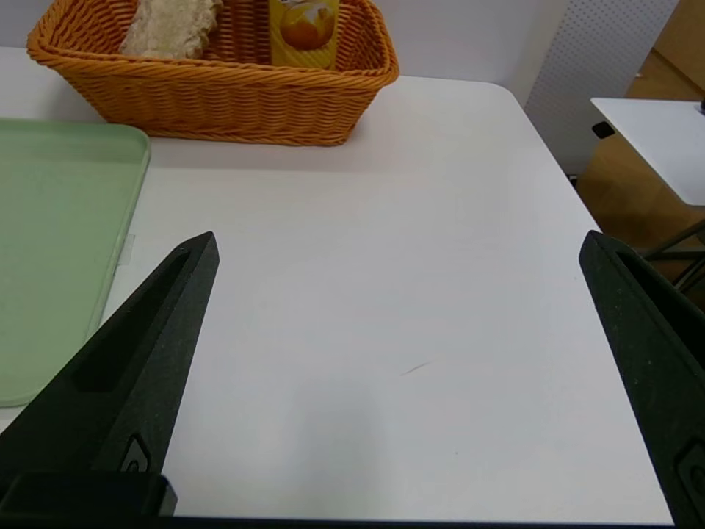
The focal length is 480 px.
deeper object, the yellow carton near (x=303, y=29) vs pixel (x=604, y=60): Pixel (x=604, y=60)
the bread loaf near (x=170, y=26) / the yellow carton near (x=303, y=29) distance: 0.128 meters
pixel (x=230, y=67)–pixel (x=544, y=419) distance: 0.339 meters
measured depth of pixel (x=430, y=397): 0.294 meters
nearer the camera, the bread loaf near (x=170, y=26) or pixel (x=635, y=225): The bread loaf near (x=170, y=26)
